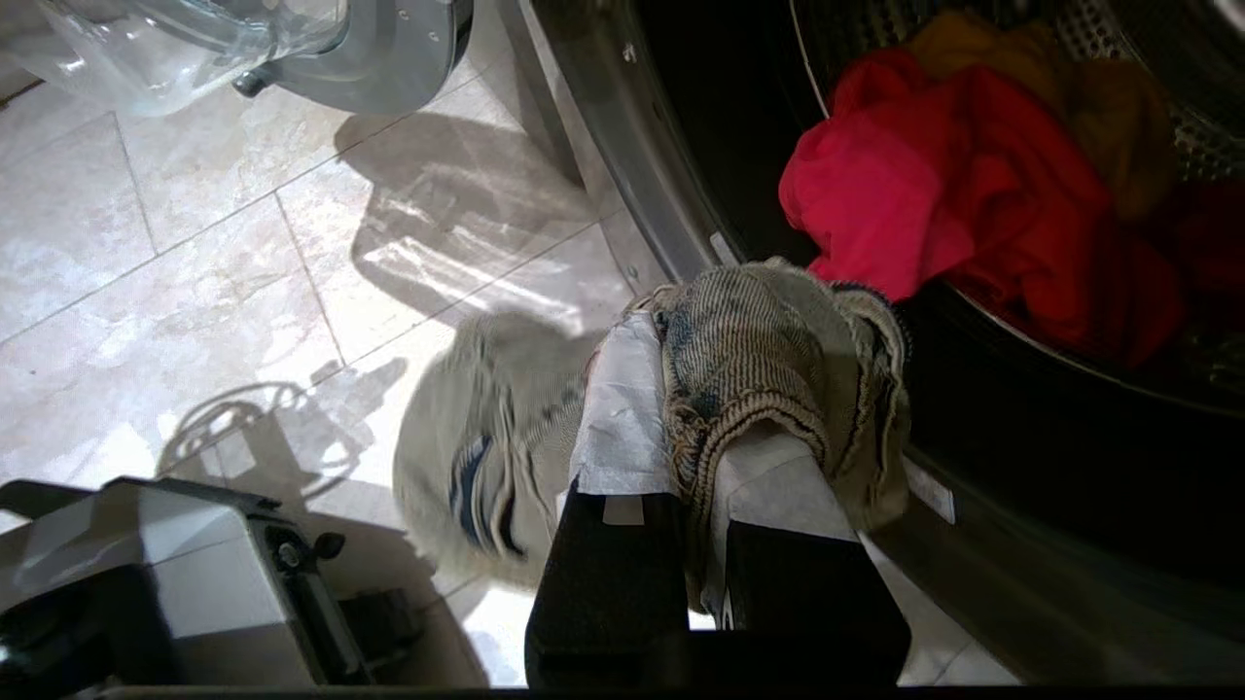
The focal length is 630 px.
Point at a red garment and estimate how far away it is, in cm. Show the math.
Location: (940, 183)
Edges: (797, 143), (1123, 235)
Size in pixels = √((1123 − 797)² + (235 − 143)²) = 339 px
Real size ≈ 19.4 cm
Distance from the camera = focal length × real size ÷ size in pixels = 630 × 19.4 ÷ 339 = 36.1 cm
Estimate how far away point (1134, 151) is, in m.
0.431
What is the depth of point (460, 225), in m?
0.912
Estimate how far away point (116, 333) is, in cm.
93.7
